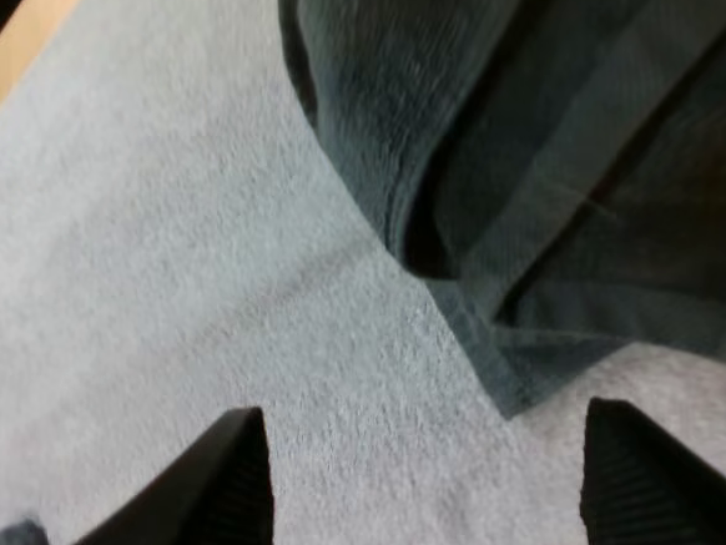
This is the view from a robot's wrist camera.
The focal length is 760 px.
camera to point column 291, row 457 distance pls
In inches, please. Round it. 14 inches
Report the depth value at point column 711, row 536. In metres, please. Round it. 0.08 metres
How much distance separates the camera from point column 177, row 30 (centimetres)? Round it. 44 centimetres
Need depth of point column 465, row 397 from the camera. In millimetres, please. 295 millimetres
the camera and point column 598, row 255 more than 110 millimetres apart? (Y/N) Y
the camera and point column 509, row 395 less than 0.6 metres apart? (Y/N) Y
